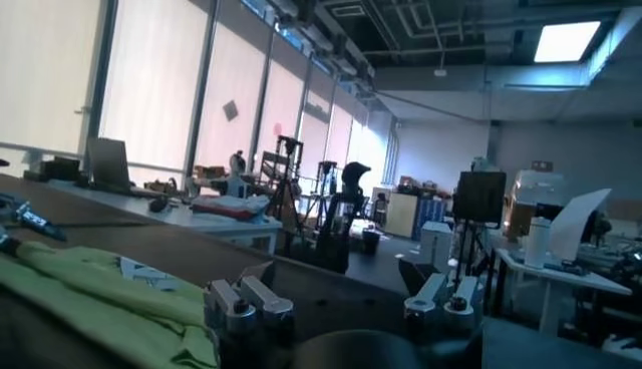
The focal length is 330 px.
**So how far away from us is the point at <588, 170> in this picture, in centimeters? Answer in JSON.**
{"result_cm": 646.1}

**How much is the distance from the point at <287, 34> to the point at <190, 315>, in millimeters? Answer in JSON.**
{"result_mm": 6195}

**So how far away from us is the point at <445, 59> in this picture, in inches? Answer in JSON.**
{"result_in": 248.3}

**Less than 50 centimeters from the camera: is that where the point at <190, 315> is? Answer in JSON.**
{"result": true}

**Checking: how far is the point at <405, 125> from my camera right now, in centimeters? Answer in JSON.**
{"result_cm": 747.1}

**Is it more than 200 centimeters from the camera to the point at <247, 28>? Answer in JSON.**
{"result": true}

